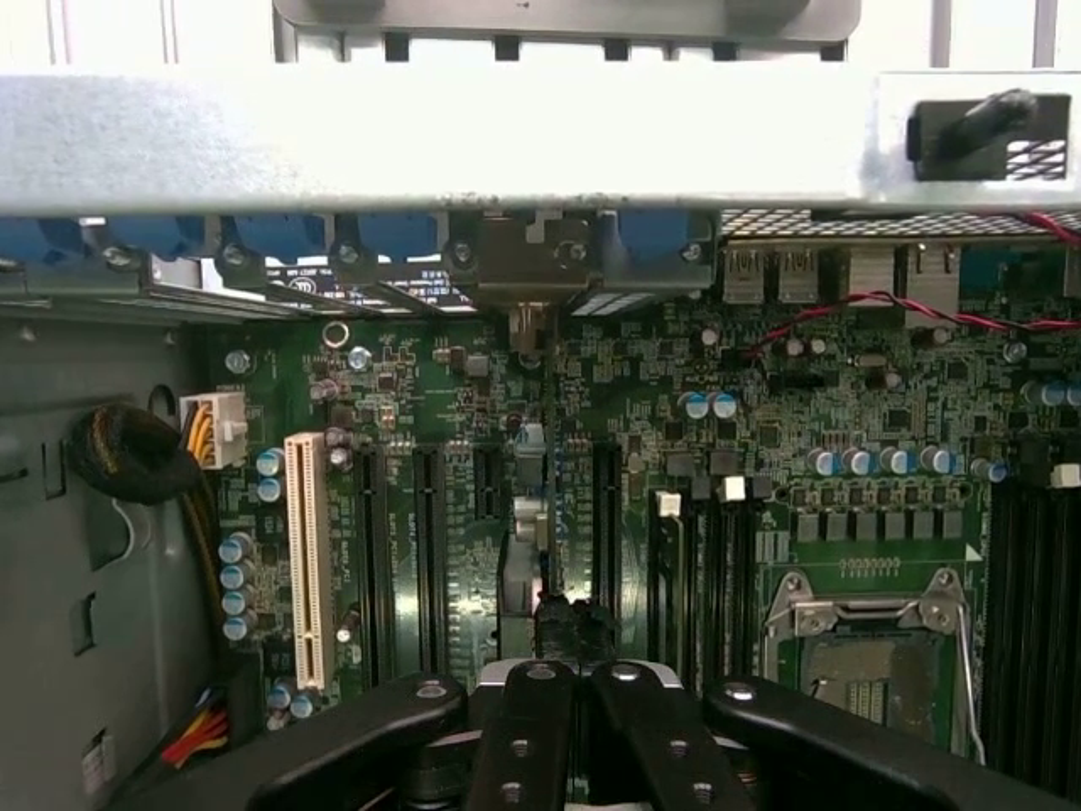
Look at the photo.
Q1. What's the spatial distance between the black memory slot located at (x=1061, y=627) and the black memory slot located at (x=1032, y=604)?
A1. 1.4cm

